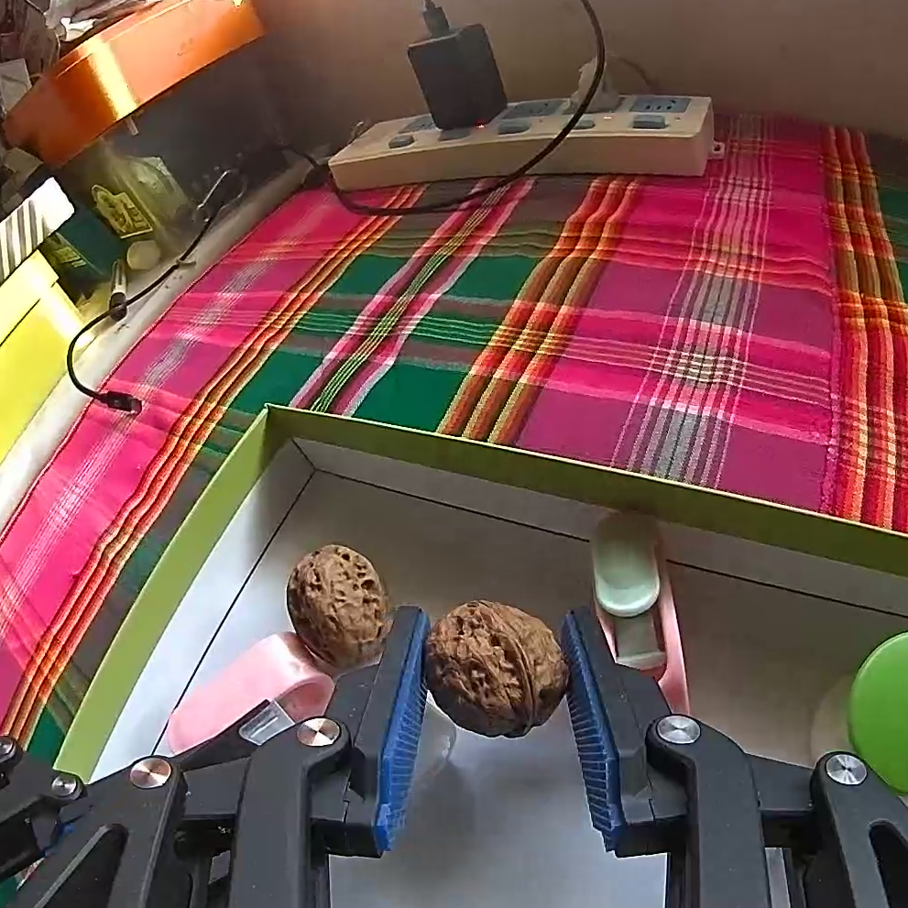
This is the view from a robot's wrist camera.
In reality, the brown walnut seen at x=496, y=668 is 1 inch wide.
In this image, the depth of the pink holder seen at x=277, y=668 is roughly 5 inches.
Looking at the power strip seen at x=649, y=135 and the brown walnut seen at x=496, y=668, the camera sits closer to the brown walnut.
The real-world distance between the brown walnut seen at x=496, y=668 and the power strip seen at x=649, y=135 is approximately 11 inches.
